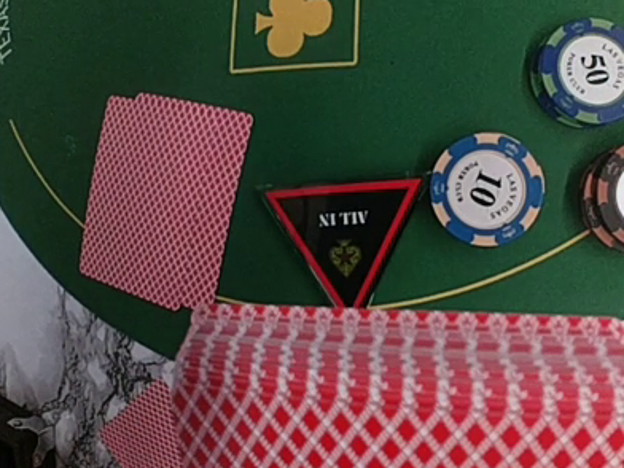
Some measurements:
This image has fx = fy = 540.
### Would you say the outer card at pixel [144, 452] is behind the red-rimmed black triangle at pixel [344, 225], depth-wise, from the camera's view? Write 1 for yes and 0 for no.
1

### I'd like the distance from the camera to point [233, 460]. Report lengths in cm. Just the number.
6.5

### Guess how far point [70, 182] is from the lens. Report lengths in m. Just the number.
0.256

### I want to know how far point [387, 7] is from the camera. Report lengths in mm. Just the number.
199

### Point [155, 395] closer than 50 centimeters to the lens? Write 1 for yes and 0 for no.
1

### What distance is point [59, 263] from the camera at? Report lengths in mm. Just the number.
262

